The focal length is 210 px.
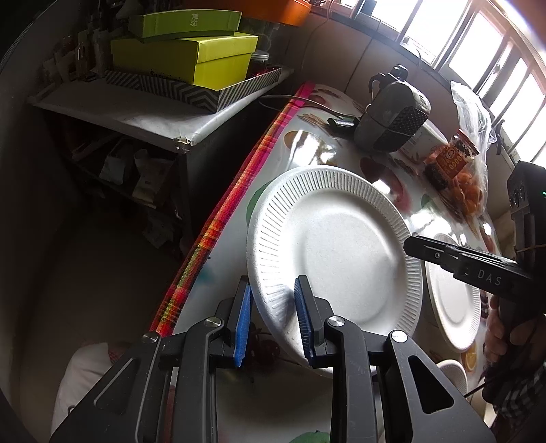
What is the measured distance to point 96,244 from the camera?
25.93 inches

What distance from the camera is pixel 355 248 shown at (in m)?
0.159

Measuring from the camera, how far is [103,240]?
67.8cm

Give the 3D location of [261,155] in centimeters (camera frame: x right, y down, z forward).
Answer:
(-1.1, -8.1, 22.3)

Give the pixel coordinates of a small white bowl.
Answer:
(450, 371)

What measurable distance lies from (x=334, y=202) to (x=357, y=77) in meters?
0.528

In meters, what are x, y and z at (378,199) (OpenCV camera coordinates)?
(0.102, -0.028, 0.180)

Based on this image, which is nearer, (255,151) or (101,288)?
(255,151)

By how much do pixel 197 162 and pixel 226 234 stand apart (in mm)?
193

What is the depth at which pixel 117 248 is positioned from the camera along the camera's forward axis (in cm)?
68.4

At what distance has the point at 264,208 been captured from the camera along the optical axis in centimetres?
13.0

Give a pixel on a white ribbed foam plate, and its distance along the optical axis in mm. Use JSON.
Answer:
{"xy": [324, 245], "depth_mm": 150}

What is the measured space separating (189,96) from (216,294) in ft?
0.883

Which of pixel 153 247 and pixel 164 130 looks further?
pixel 153 247

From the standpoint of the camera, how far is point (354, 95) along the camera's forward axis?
48.8cm

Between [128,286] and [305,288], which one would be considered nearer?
[305,288]

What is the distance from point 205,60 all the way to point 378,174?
29.7cm

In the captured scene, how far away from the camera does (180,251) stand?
68.3 centimetres

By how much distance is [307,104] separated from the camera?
327mm
